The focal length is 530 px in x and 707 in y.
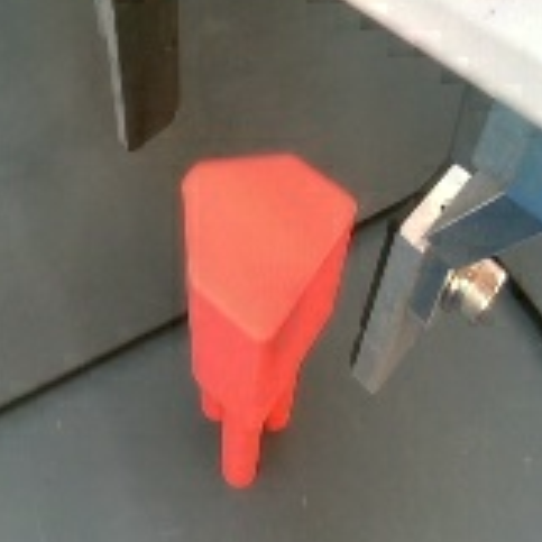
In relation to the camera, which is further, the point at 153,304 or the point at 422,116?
the point at 422,116

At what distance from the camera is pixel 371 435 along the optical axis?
246 mm

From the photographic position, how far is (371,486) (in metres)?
0.234

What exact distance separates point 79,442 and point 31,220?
0.254ft

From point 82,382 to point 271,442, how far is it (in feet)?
0.303

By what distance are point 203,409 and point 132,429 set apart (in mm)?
33

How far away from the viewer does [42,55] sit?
0.221m

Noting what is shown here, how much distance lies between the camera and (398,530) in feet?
0.738

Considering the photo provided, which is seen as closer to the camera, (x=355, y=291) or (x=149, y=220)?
(x=149, y=220)

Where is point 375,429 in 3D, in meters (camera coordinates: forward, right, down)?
(0.248, 0.048, 0.055)

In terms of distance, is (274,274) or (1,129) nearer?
(274,274)

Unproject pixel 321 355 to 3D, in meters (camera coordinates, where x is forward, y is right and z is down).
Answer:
(0.265, 0.025, 0.032)

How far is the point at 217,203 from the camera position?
167mm

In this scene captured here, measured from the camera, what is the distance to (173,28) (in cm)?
14.8

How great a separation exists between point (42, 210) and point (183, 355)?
0.083 metres

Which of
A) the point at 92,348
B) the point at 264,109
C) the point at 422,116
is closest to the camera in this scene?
the point at 92,348

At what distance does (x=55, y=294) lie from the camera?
23.0 cm

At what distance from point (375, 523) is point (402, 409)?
0.046m

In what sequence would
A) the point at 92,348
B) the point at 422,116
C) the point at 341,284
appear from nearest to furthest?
the point at 92,348 < the point at 341,284 < the point at 422,116

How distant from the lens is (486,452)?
0.247 m

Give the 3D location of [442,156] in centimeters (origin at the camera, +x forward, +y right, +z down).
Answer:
(32.0, 9.8, -4.9)

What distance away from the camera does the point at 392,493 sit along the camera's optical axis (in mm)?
233

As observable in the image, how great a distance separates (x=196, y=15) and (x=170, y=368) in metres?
0.125
